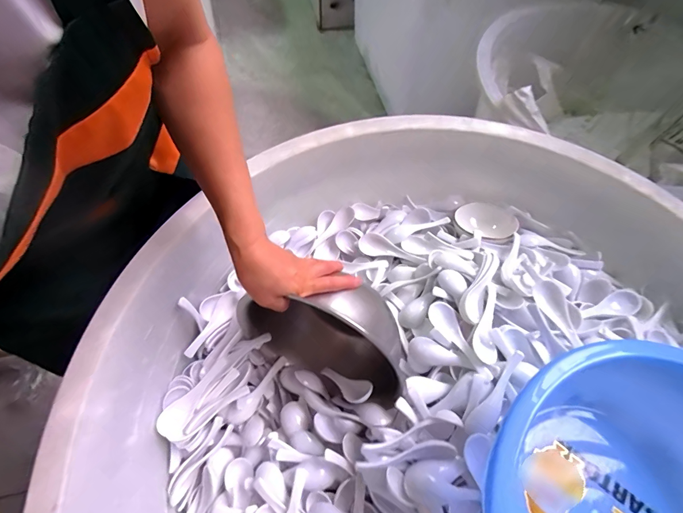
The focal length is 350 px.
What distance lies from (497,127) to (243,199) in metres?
0.441

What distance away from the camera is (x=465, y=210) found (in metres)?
0.646

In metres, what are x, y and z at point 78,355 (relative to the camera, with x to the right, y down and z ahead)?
(-0.283, 0.107, 0.373)

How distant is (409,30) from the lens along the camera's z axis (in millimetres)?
1427

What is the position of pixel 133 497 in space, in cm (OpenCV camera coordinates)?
(-24.7, 28.6, 41.2)

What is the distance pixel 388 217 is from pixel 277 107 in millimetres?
1229

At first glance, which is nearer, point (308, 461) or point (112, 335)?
point (112, 335)

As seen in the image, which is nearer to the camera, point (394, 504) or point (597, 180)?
point (394, 504)

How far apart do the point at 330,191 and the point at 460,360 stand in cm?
41.4

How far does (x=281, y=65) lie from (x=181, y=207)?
1979 millimetres

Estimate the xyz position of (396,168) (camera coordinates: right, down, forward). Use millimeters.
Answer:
(101, -160, 634)

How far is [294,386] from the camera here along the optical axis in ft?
1.746

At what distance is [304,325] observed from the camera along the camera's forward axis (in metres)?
0.575

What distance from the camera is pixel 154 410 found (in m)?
0.466

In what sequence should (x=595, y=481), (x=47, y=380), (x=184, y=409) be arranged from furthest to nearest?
(x=47, y=380), (x=184, y=409), (x=595, y=481)

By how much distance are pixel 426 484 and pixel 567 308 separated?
0.940 feet

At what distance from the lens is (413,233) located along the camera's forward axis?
2.120 feet

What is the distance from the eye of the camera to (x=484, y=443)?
1.298 feet

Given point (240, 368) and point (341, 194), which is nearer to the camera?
point (240, 368)

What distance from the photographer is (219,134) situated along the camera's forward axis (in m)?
0.333

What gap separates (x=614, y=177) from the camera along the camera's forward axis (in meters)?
0.516

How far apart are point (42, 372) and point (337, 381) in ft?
3.507

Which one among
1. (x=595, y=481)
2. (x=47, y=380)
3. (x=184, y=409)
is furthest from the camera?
(x=47, y=380)
